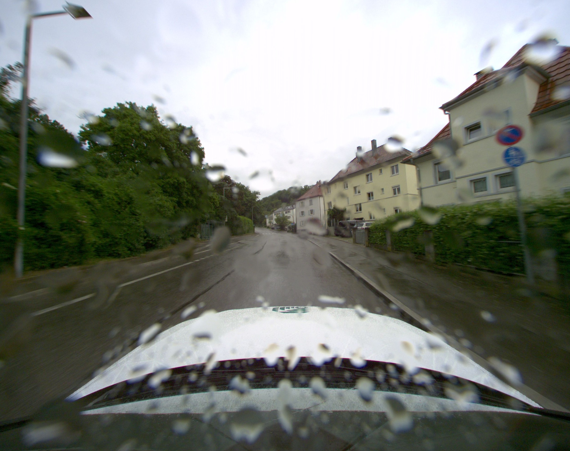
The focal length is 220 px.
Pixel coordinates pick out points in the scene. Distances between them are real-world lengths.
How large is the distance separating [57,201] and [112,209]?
335 cm

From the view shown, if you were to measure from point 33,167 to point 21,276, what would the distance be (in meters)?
4.62

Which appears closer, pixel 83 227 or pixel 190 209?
pixel 83 227

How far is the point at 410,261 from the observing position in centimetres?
749

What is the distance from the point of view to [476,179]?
10.7 m

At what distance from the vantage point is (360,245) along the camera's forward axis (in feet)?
49.0

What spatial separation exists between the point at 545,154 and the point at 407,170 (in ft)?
63.6

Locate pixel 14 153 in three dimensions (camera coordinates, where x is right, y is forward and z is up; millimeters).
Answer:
(-9270, 7601, 2437)

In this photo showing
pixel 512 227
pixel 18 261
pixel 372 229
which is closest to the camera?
pixel 512 227

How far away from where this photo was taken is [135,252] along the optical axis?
1120 centimetres

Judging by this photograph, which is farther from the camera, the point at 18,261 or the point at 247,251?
the point at 247,251

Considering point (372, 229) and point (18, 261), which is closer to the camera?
point (18, 261)

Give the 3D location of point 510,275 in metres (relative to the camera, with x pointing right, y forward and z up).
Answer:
(4.74, 4.57, -1.03)

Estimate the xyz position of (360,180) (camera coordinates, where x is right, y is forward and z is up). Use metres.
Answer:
(11.70, 33.58, 6.87)

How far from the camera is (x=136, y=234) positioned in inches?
428

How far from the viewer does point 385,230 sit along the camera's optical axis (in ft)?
36.8

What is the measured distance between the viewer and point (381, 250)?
11.0 meters

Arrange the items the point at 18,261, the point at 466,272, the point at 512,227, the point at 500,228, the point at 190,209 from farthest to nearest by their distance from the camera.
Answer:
the point at 190,209 > the point at 18,261 > the point at 466,272 > the point at 500,228 > the point at 512,227

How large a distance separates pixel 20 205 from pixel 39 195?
0.92 metres

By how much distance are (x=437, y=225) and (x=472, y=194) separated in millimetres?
5931

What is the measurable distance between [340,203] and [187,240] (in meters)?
22.9

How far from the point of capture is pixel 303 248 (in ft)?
49.6

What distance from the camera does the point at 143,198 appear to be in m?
12.3
